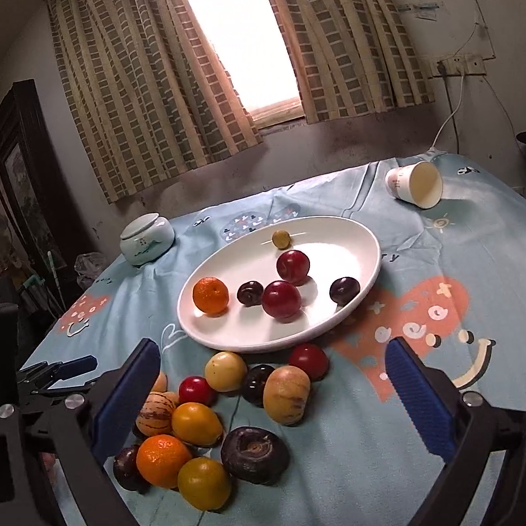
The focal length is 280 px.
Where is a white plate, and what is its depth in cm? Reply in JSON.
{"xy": [338, 246], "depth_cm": 37.3}
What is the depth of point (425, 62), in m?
0.752
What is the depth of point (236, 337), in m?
0.294
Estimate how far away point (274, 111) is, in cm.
100.6
